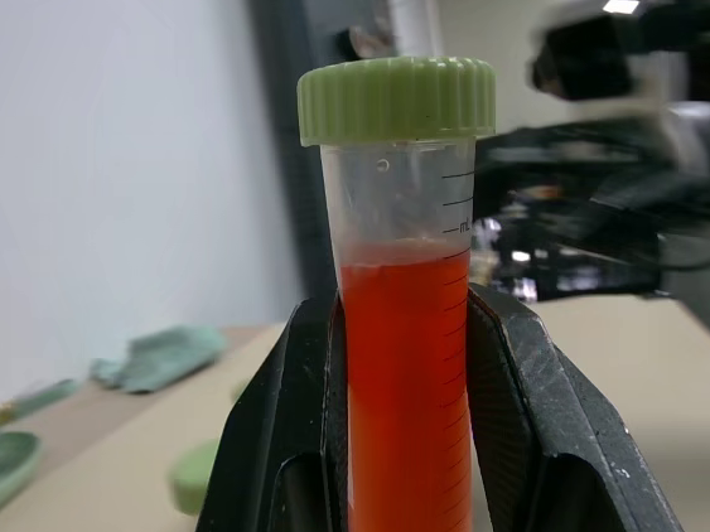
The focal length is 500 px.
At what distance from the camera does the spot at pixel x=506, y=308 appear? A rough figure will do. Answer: 84 mm
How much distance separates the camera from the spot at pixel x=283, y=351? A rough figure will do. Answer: 77 mm
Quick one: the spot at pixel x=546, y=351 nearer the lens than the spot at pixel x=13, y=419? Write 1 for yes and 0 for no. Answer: 1
